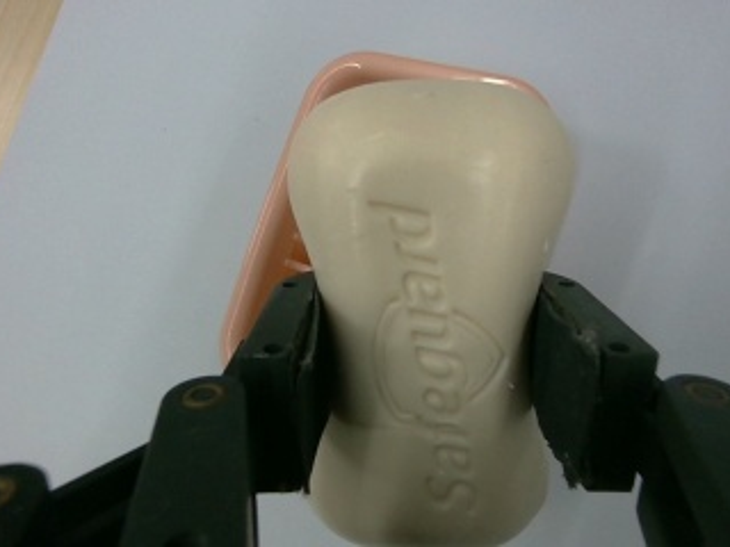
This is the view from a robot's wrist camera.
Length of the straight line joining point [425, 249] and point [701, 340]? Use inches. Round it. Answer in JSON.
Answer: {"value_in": 5}
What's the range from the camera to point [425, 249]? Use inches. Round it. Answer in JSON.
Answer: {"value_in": 3}
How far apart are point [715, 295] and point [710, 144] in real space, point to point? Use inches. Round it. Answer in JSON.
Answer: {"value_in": 2}
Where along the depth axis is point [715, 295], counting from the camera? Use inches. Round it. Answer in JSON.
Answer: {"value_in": 6}
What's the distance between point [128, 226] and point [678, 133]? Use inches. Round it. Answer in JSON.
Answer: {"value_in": 9}
